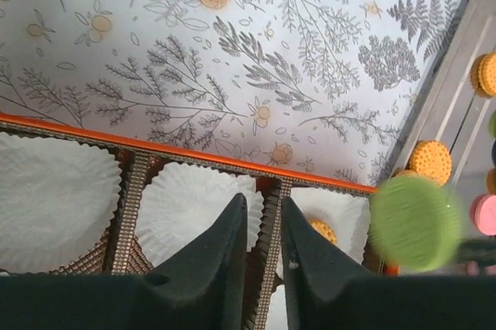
Suppose the paper cup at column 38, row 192 gets bumped rightward in the photo. Does that move it toward the centre? -> Yes.
Which object has less sideways clearance from the picture's right border, the paper cup or the pink cookie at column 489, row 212? -> The pink cookie.
If the gripper shifted slightly right, as seen from its camera, would its distance to the pink cookie become smaller or larger? -> Smaller.
Would `dist(the paper cup) < dist(the pink cookie)` evaluate to true, with dist measured from the camera? -> Yes.
